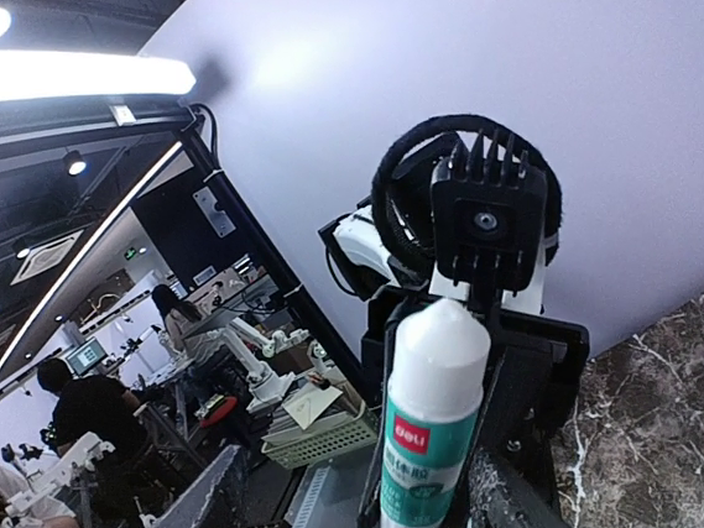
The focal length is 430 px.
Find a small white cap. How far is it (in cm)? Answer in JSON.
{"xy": [441, 341], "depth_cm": 8.8}
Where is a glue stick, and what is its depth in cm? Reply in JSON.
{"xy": [436, 392], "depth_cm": 8.8}
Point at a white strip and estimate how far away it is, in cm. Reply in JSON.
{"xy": [6, 76], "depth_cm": 30.8}
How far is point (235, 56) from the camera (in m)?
0.656
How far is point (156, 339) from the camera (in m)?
3.403
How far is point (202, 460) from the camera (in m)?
3.056
